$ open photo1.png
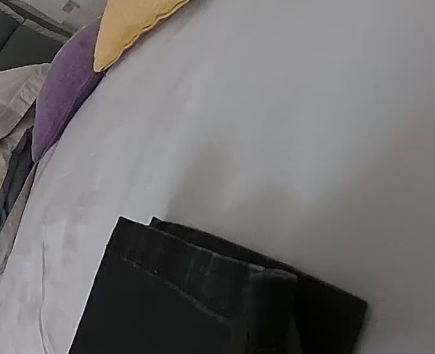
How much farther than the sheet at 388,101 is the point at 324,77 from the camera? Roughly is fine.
5 cm.
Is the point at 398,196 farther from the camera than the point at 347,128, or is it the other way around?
The point at 347,128.
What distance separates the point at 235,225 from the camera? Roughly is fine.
21 cm.
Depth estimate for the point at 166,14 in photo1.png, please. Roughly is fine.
54 cm.
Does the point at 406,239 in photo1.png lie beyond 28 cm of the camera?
No.
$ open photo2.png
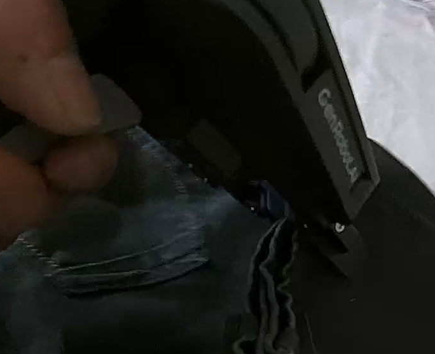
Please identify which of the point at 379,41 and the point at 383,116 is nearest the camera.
The point at 383,116.
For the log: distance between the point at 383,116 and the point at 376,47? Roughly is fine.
25 cm.
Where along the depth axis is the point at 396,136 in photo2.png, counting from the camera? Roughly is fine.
37 cm.
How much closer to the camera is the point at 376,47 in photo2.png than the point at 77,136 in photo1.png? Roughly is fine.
11 cm.
